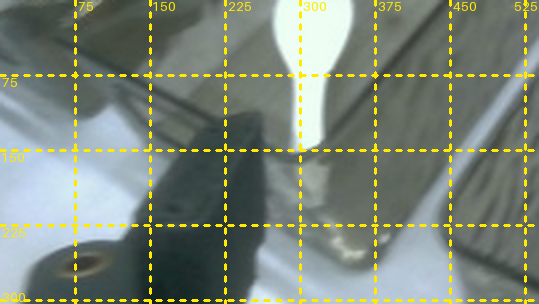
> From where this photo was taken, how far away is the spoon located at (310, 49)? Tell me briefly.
It's about 292 millimeters away.
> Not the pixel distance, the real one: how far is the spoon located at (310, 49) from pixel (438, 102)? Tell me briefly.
I'd say 96 millimeters.
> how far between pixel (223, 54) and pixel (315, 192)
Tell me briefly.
Looks like 165 millimeters.
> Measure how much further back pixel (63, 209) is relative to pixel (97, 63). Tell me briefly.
My estimate is 69 millimeters.
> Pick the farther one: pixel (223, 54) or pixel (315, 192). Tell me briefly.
Pixel (223, 54) sits farther back.
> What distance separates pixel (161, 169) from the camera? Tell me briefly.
300 millimeters or so.
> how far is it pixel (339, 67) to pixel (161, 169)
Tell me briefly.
Estimated: 103 millimeters.
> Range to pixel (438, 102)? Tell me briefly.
I'd estimate 212 millimeters.
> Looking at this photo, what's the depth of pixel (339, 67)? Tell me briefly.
297 millimeters from the camera.
